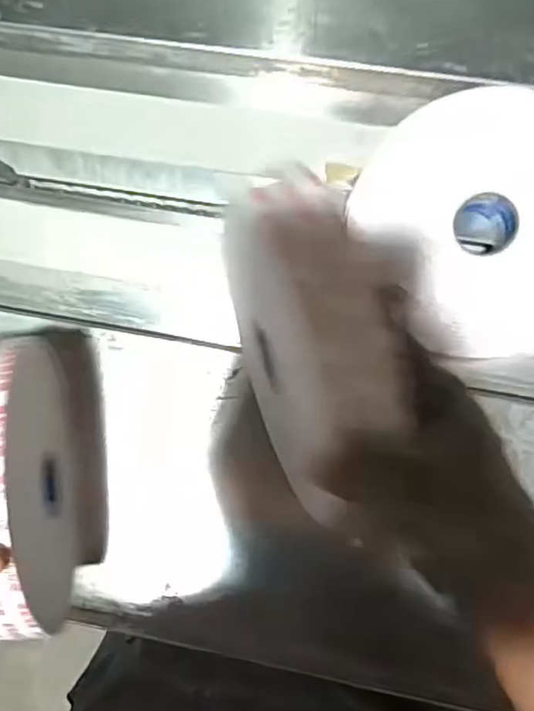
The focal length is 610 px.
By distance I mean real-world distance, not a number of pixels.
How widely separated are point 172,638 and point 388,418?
0.907ft

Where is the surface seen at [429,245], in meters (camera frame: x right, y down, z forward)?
(0.102, -0.067, 0.448)

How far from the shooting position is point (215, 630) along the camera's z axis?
421mm

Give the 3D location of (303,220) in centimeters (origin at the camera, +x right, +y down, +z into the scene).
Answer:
(1.2, -5.1, 26.1)

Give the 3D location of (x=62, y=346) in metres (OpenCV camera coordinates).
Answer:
(-0.150, -0.004, 0.424)

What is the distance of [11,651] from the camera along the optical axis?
1.185 meters

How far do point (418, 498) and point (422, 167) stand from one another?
283mm

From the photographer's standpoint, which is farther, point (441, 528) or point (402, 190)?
point (402, 190)

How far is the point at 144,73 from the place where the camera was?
47.6 cm

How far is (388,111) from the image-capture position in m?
0.475

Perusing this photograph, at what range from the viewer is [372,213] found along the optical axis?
459 millimetres

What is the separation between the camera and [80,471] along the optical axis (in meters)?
0.421

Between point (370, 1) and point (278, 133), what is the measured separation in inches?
3.84

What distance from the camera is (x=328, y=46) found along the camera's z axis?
1.562ft

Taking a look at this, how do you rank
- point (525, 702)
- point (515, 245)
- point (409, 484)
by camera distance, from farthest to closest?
point (515, 245), point (525, 702), point (409, 484)

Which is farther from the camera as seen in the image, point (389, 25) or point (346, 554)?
point (389, 25)

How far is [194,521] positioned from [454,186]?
293 millimetres

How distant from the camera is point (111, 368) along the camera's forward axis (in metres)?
0.437

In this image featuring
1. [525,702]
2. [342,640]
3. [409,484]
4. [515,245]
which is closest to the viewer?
[409,484]

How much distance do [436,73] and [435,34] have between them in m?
0.024

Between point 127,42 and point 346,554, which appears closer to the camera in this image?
point 346,554

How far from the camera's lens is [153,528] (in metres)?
0.434

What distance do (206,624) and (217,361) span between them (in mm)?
194
